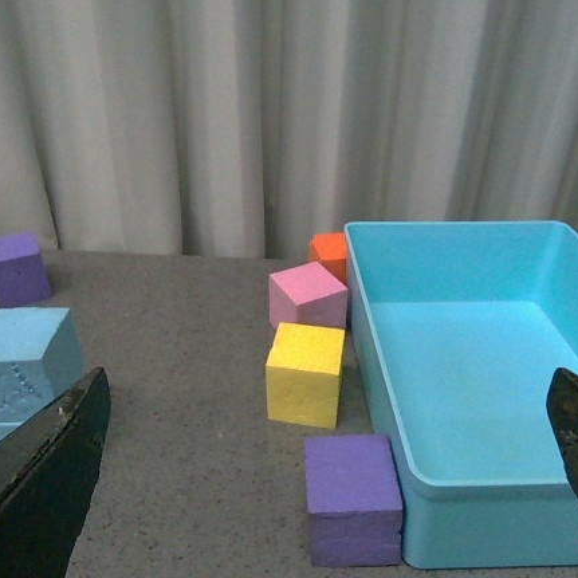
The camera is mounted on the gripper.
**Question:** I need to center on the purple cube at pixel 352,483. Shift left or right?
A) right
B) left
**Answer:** A

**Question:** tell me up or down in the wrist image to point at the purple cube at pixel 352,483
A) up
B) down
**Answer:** B

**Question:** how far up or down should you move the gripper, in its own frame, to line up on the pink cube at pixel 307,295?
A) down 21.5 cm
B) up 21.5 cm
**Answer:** A

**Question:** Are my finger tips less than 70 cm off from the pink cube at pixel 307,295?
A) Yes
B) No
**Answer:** A

